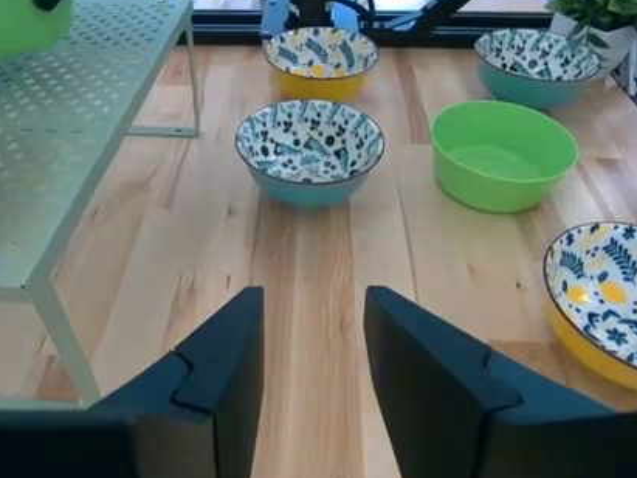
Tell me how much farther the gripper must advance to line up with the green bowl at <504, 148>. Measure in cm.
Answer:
approx. 37.2 cm
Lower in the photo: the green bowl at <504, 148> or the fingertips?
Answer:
the fingertips
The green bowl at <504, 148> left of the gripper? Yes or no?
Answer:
no
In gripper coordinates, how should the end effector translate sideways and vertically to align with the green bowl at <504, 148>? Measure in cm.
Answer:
right 20.8 cm, down 3.7 cm
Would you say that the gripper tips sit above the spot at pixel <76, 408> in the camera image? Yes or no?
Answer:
yes
